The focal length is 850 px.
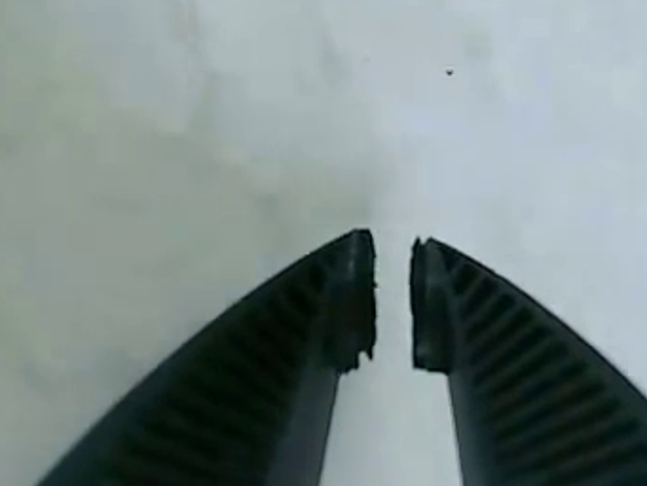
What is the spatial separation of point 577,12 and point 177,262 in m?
0.08

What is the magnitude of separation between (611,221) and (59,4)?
4.12 inches

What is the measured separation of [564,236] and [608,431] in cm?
5.8

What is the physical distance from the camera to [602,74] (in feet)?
0.48

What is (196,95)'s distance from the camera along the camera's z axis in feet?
0.51

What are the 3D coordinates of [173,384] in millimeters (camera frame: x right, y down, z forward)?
(-17, 17, 108)

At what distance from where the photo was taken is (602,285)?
14.6 centimetres

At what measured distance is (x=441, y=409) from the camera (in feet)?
0.49

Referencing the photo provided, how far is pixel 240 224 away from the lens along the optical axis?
0.15 m

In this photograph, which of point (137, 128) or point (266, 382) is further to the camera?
point (137, 128)

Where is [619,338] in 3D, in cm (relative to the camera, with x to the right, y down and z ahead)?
(5.1, 1.7, 14.6)

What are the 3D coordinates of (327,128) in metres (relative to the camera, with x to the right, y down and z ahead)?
(0.001, -0.020, 0.151)

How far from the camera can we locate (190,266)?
15.4cm

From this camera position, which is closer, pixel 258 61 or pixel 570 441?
pixel 570 441

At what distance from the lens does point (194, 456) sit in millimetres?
96

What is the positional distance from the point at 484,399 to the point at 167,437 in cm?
3.6

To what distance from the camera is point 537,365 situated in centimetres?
10.6

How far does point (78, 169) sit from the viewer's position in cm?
15.6

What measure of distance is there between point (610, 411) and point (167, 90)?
3.74 inches
